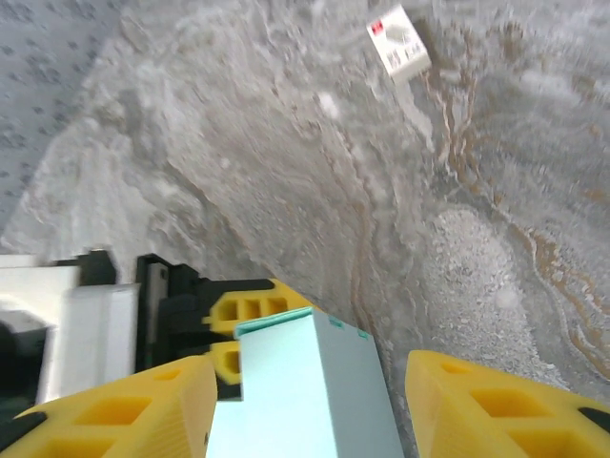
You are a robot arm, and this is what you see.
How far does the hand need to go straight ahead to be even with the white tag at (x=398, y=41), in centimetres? I'd say 23.9 centimeters.
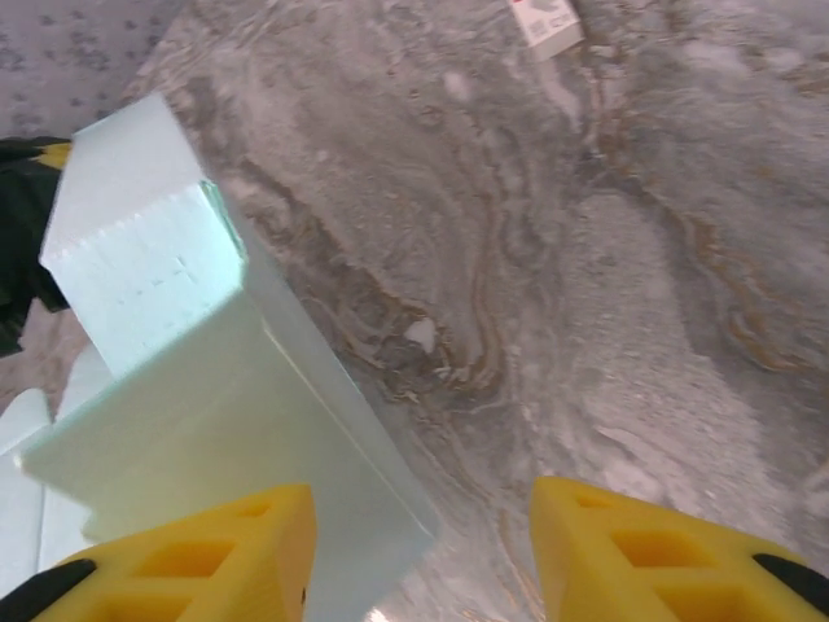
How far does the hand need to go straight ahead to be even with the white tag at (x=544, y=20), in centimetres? I'd say 29.3 centimeters.
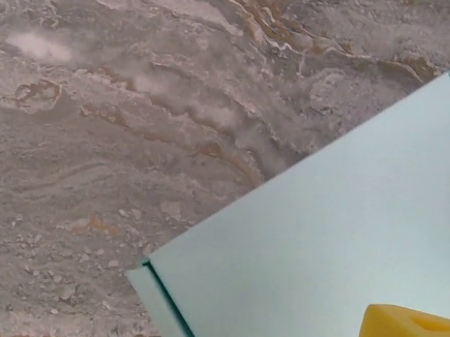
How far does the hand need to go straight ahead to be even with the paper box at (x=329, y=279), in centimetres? I'd say 4.0 centimeters.
